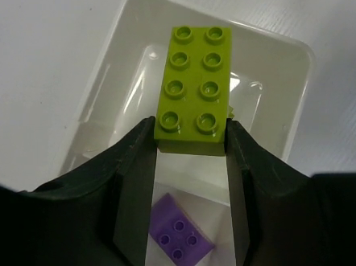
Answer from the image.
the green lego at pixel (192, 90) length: 6.3 cm
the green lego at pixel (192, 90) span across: 3.0 cm
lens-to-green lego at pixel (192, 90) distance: 14.2 cm
